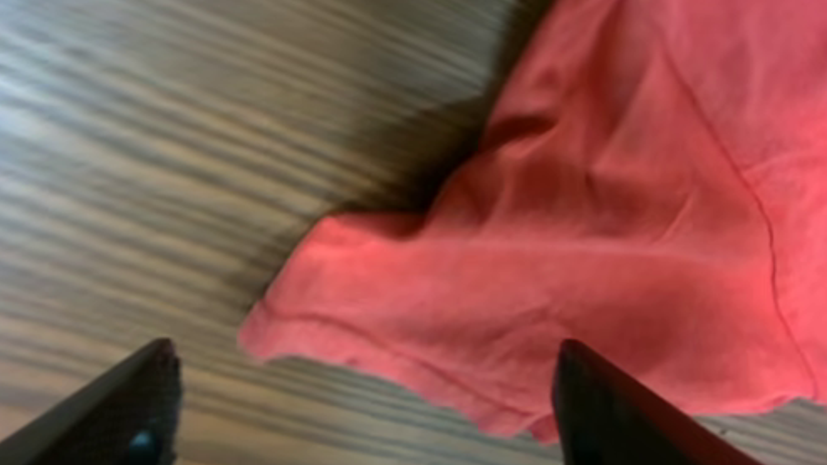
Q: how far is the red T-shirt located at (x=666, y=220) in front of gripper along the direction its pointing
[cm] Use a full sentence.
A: The remaining forward travel before the fingers are even with the red T-shirt located at (x=666, y=220) is 6.2 cm.
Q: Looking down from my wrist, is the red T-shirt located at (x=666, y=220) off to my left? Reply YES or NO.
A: NO
